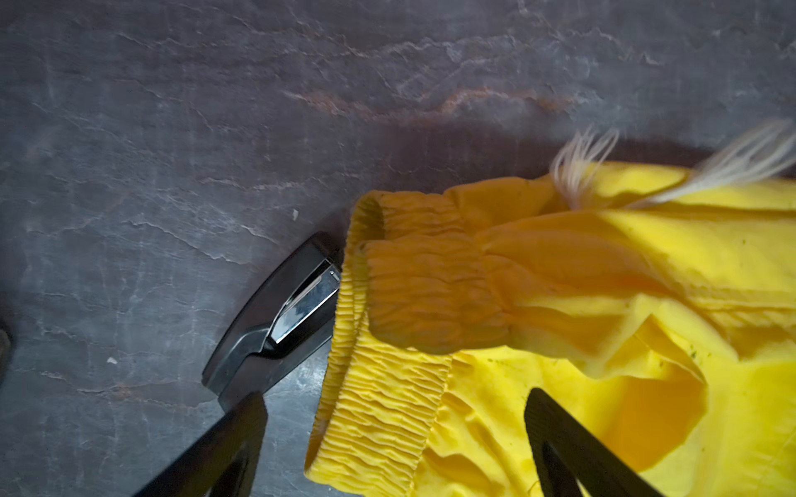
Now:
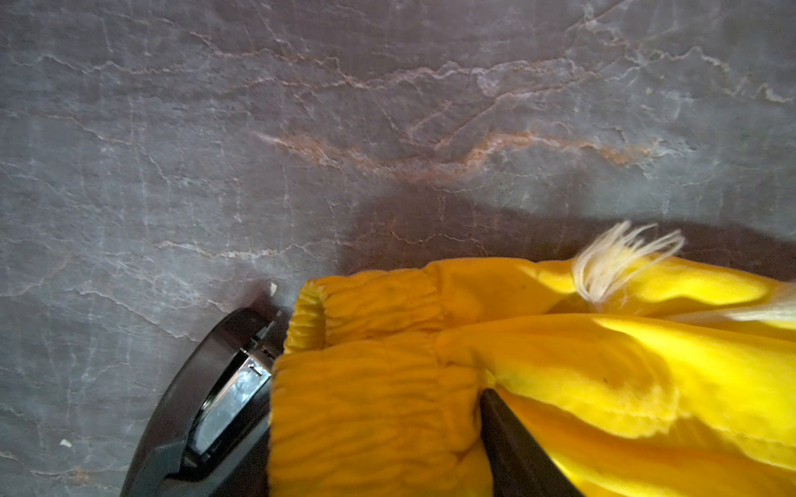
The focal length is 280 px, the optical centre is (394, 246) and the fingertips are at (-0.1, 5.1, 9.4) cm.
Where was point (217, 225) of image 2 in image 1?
[250, 163]
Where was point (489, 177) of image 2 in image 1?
[459, 121]
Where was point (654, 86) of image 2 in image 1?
[570, 54]
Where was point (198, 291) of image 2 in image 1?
[234, 218]
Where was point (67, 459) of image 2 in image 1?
[112, 376]
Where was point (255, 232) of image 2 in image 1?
[281, 168]
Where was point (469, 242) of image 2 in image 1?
[447, 171]
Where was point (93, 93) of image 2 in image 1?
[154, 62]
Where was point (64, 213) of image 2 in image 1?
[125, 157]
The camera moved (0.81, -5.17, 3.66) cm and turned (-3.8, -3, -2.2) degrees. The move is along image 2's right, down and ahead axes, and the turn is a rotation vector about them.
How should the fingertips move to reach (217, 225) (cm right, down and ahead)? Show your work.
In image 1: (250, 163)
Lens distortion: small
Corrected for the turn = (250, 163) rotated by (3.8, 3, 2.2) degrees = (269, 140)
Parallax in y = 140 - 225 = -85 px
Pixels from centre = 140 - 246 = -106 px
Depth = (focal length × move down - pixels from centre × move ahead) / parallax = (280 × (-5.17) - (-106) × 3.66) / (-85) = (-1447.6 - (-387.96)) / (-85) = -1059.64 / (-85) = 12.5 cm
Right of the camera = (x - centre x) × depth / focal length = (217 - 394) × 12.5 / 280 = -7.9 cm
Down from the camera = (y - centre y) × depth / focal length = (225 - 246) × 12.5 / 280 = -0.9 cm
From the fingertips = (right, down, depth) - fingertips = (-7.9, -0.9, 12.5) - (-0.1, 5.1, 9.4) = (-7.8, -6.0, 3.1) cm
Would the fingertips close on that exact spot? no
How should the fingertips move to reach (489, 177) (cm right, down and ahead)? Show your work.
In image 1: (459, 121)
Lens distortion: small, but non-square pixels can throw off triangulation
Estimated depth ≈ 12.8 cm
Right of the camera ≈ 4.3 cm
Down from the camera ≈ -3.0 cm
From the fingertips = (right, down, depth) - fingertips = (4.3, -3.0, 12.8) - (-0.1, 5.1, 9.4) = (4.4, -8.1, 3.4) cm
Would the fingertips close on that exact spot? no
